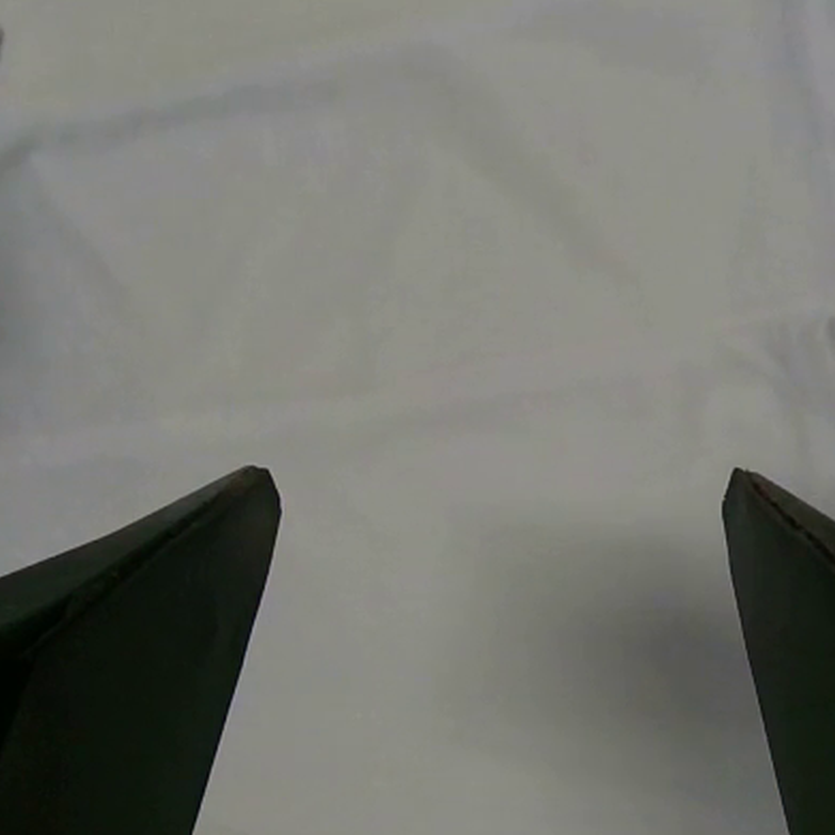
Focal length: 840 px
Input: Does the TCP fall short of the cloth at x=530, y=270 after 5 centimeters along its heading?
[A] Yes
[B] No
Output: [A]
